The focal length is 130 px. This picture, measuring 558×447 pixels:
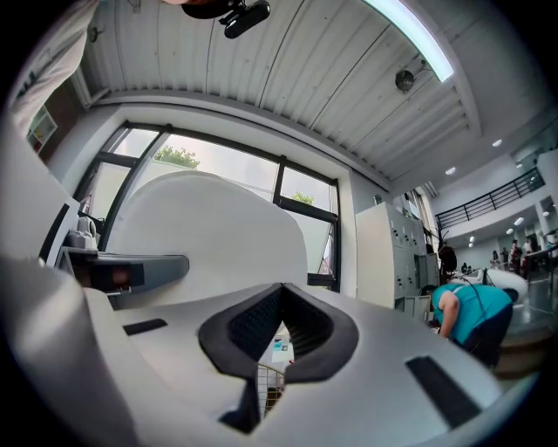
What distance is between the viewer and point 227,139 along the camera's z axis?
1473 mm

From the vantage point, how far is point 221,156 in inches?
56.60

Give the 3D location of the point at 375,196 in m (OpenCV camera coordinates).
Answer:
(1.012, -0.272, 1.224)

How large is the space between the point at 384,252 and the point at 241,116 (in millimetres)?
2042

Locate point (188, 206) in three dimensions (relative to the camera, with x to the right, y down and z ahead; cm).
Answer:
(-9.8, -1.7, 12.4)

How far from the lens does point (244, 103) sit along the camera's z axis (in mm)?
1233

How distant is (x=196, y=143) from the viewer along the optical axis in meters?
1.371

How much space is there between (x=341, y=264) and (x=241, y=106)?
220.1 centimetres

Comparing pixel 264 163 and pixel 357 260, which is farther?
pixel 264 163

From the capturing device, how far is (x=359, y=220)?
1.340 meters

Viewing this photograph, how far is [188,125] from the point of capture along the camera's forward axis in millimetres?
1253

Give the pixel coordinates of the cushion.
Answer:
[205,235]

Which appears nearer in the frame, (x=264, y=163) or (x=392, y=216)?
(x=392, y=216)

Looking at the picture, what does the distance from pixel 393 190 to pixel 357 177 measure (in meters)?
0.966

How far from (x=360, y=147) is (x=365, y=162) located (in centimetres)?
33.0

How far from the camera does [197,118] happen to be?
1171mm

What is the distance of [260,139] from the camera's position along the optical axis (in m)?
1.440

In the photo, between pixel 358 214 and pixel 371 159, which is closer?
pixel 358 214
